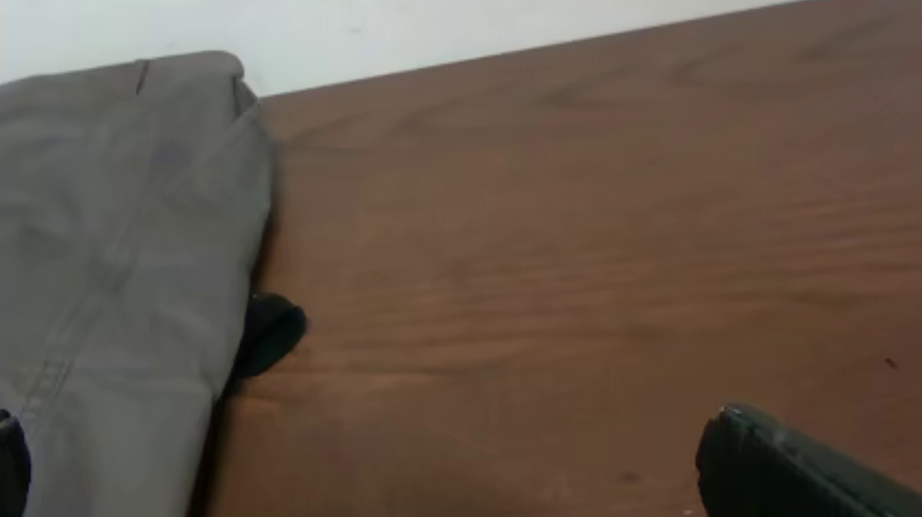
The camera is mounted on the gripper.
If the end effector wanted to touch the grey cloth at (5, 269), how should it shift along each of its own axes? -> Left by 0.176 m, down by 0.114 m, forward by 0.224 m
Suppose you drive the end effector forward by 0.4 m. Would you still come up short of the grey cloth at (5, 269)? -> No
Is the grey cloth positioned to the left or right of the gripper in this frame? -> left
